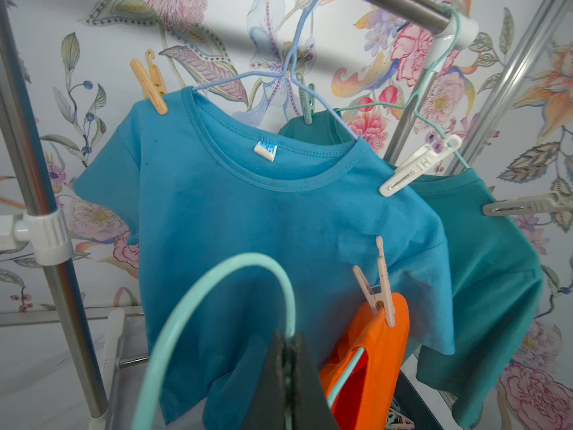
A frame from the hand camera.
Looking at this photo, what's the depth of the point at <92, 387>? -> approximately 35 cm
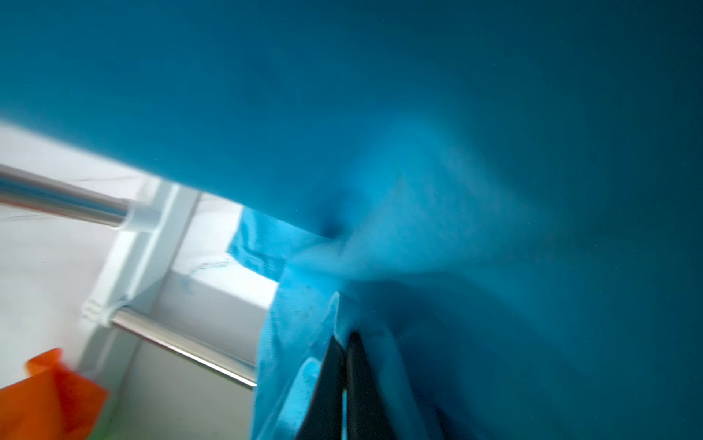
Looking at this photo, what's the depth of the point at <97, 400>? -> approximately 20 cm
